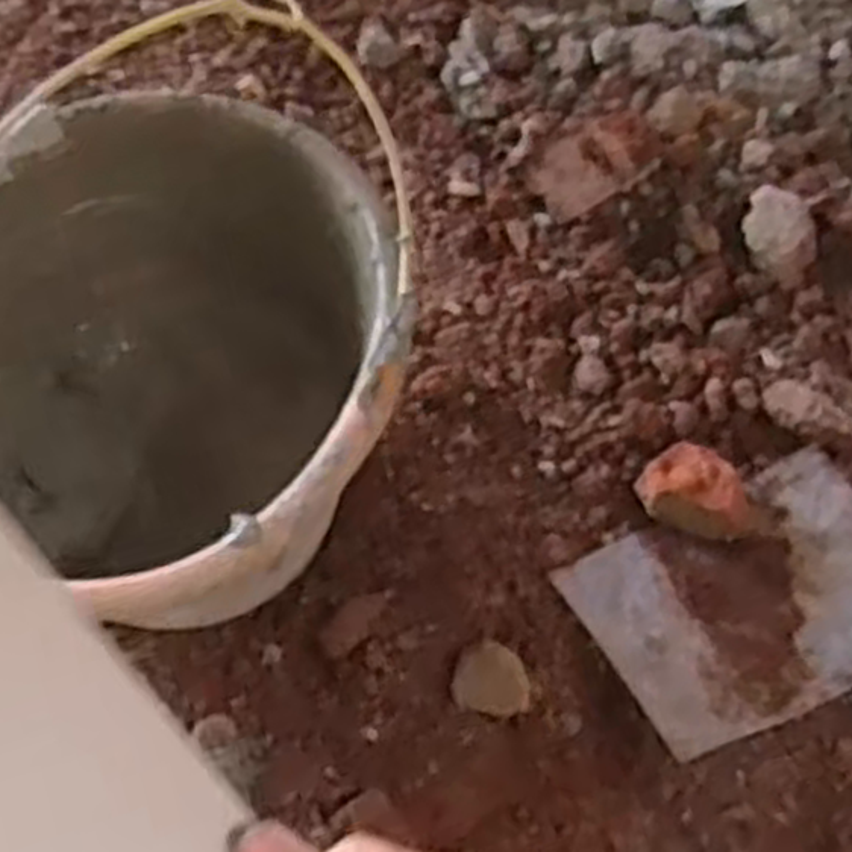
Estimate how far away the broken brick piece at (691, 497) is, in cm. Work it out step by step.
Edges: (642, 471), (764, 524)
True size ≈ 8.0 cm
Apparent size = √((764 − 642)² + (524 − 471)²) = 133 px
Focal length ≈ 1190 px
Distance = focal length × true size / apparent size = 1190 × 8.0 / 133 = 71.6 cm
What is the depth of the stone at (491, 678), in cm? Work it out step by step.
Edges: (450, 686), (532, 686)
True size ≈ 4.5 cm
Apparent size = 532 − 450 = 82 px
Distance = focal length × true size / apparent size = 1190 × 4.5 / 82 = 65.3 cm
